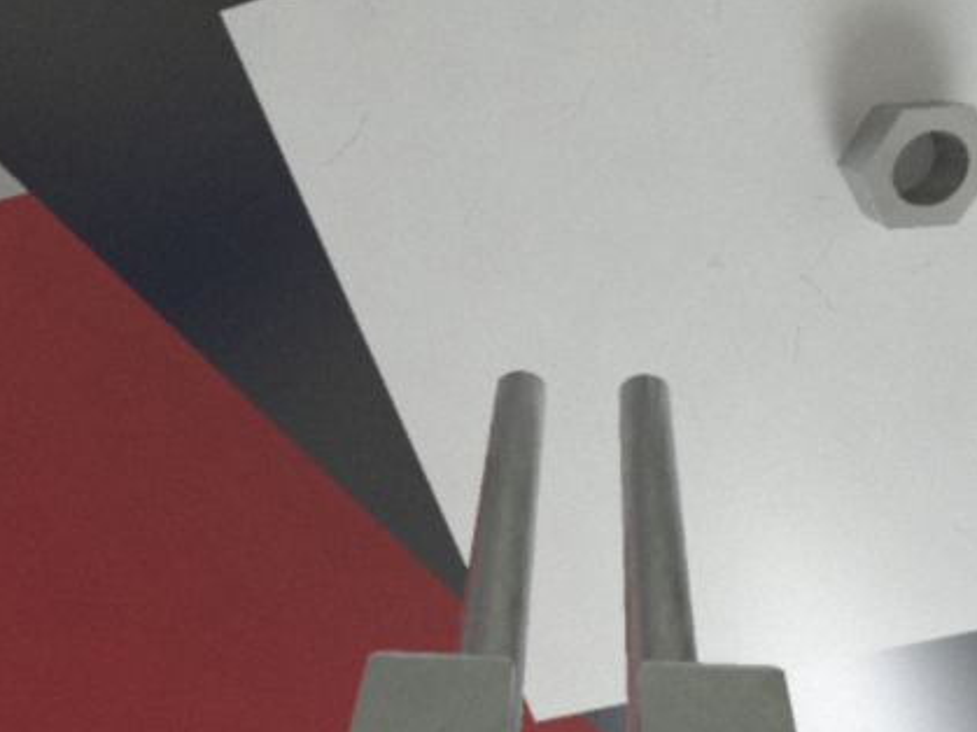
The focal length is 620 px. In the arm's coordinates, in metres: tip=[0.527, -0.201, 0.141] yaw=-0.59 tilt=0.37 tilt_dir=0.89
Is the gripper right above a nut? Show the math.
Nut: pixel (947, 169)
Where the gripper would land: (577, 267)
Gap right in the image ~ 0.123 m
Gap up in the image ~ 0.040 m
Image right, in the arm's axes = (cos(yaw), sin(yaw)) = (cos(-0.59), sin(-0.59)) = (0.831, -0.556)
Image up, in the arm's axes = (-sin(yaw), cos(yaw)) = (0.556, 0.831)
Move = gap right * image right + gap up * image up = 0.123 * (0.831, -0.556) + 0.040 * (0.556, 0.831) = (0.124, -0.035) m
Target = tip + move = (0.527, -0.201) + (0.124, -0.035) = (0.651, -0.236) m
Distance to move = sqrt(0.124**2 + (-0.035)**2) = 0.129 m
Lined up (within 0.02 m)? 0.129 >= 0.02, so no
